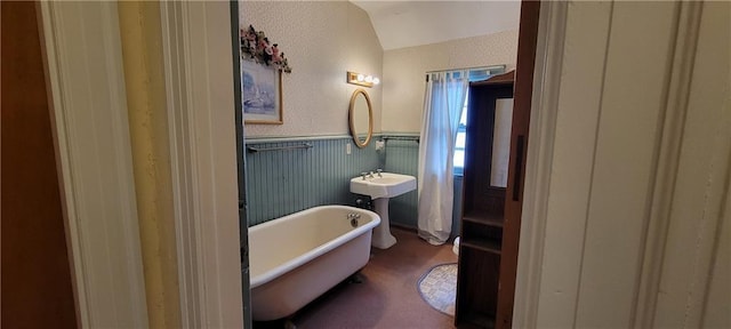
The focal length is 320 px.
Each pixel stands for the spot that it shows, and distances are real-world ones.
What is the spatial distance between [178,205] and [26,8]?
445mm

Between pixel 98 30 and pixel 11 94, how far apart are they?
185mm

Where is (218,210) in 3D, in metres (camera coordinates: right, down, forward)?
(-0.35, 0.11, 0.75)

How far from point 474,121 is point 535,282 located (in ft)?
5.51

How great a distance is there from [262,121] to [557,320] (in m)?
2.39

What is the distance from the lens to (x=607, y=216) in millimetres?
336

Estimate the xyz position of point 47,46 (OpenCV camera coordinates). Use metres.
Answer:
(-0.59, -0.22, 0.59)

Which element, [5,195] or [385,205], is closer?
[5,195]

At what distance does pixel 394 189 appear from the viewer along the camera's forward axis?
3207 millimetres

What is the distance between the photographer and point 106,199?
0.67 meters

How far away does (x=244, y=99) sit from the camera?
2316 millimetres

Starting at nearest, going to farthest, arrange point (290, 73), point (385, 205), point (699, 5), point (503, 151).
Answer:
point (699, 5) < point (503, 151) < point (290, 73) < point (385, 205)

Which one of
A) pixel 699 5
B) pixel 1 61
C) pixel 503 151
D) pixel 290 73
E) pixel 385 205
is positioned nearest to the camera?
pixel 699 5

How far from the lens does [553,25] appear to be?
13.7 inches

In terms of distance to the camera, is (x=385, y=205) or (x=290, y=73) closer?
(x=290, y=73)

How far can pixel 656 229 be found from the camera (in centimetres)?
32

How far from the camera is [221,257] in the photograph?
30.3 inches

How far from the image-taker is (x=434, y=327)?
2088mm

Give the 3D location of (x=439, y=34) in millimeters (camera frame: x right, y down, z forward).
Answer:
(757, -1332, 3277)

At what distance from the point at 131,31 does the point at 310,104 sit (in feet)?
7.37

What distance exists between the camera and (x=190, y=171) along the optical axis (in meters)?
0.68

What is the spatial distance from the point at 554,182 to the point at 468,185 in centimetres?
174

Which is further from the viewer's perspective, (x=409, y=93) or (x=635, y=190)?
(x=409, y=93)
